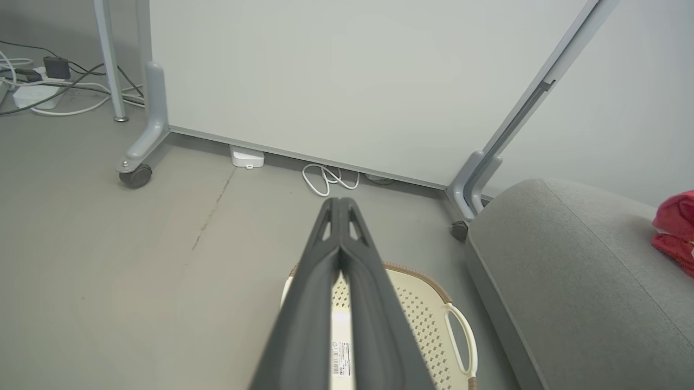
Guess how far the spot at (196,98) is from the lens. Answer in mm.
Roughly 677 mm.
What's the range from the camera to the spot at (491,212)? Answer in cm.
Approximately 64.4 cm.
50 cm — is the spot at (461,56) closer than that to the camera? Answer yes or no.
No.
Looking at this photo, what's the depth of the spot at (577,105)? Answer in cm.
76.7 cm.
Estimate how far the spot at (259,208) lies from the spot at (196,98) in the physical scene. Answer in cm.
Roughly 33.0 cm in a straight line.
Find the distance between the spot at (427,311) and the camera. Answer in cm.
Its depth is about 49.1 cm.
